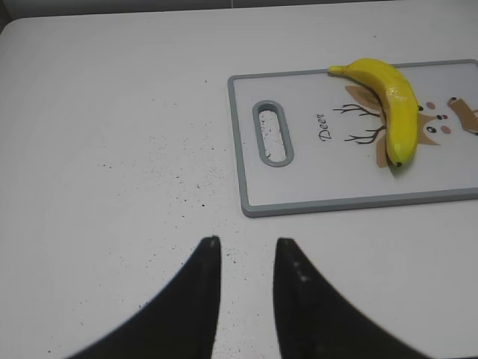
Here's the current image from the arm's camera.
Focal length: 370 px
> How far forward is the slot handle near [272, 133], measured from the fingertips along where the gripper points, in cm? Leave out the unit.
33.6
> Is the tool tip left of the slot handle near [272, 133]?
Yes.
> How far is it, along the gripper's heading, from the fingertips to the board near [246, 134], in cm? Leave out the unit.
33.1
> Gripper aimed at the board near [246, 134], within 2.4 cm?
No.
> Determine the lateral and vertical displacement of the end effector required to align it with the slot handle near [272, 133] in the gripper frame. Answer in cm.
3.6 right, 4.8 down
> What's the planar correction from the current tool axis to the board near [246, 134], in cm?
0.4 right, 4.8 down
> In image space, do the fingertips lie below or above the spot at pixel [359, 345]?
Above.
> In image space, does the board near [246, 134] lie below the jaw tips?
No.
